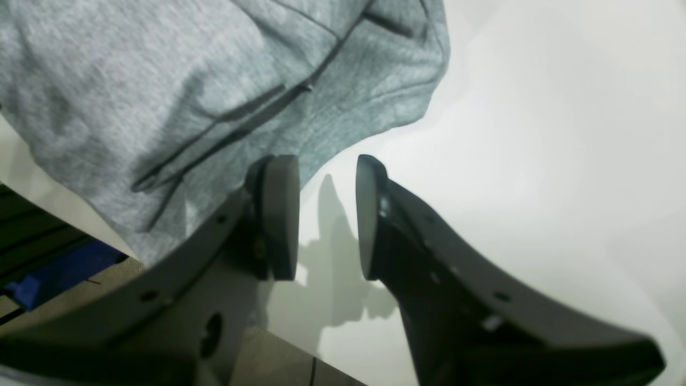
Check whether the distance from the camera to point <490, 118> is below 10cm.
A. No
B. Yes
A.
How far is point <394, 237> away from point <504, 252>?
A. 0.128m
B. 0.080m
A.
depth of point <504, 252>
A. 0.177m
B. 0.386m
A.
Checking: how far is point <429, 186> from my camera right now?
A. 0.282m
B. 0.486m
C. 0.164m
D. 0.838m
C.
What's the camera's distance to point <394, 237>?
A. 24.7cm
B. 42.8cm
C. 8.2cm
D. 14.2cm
C.
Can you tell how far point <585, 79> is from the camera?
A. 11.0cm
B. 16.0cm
B.
